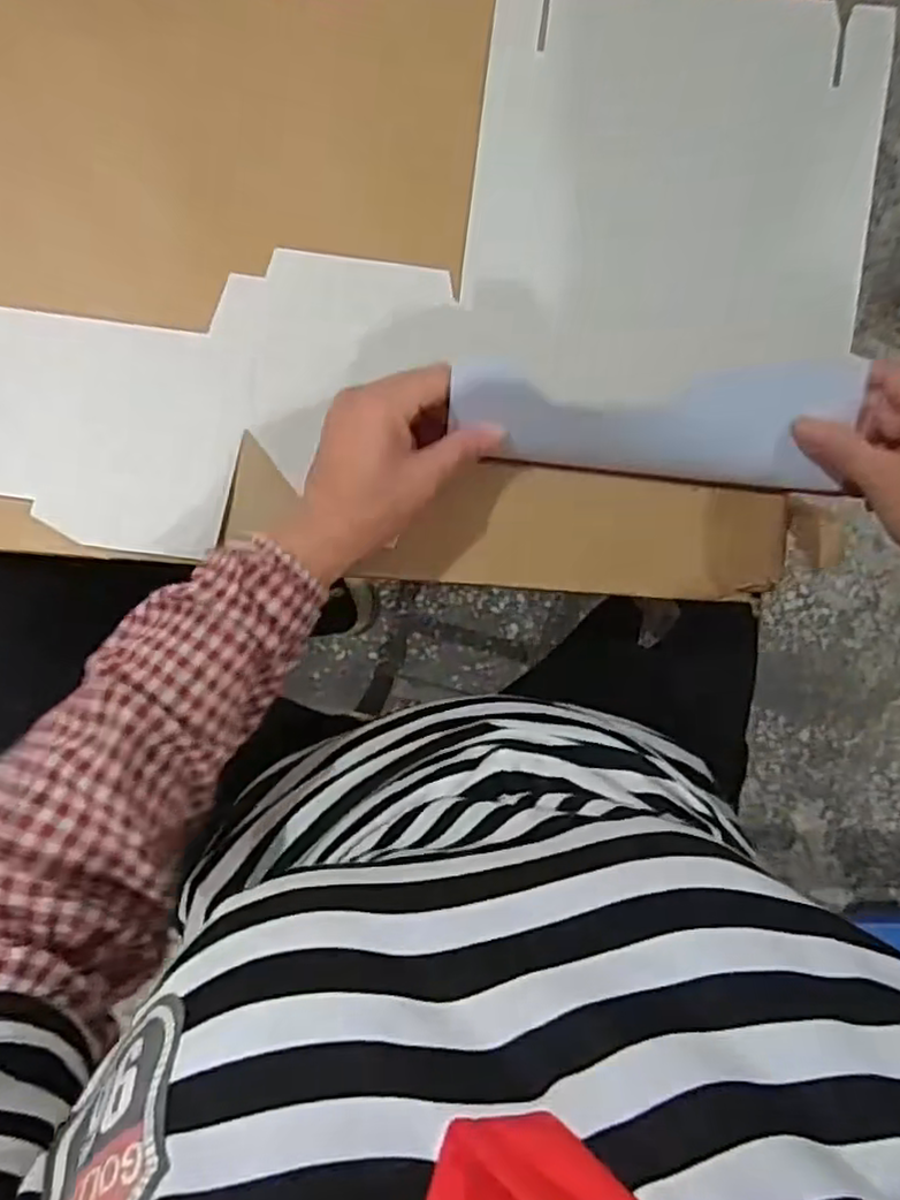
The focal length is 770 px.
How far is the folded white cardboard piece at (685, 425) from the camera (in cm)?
43.0
